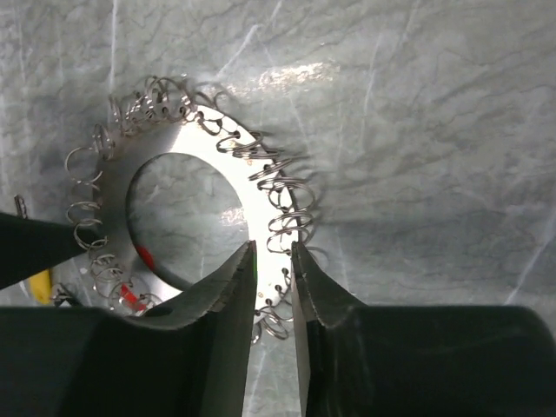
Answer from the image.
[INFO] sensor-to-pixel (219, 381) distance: 0.076 m
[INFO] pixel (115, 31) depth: 0.184 m
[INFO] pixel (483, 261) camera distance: 0.148 m
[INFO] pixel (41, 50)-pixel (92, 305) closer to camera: pixel (41, 50)
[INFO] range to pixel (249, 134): 0.172 m
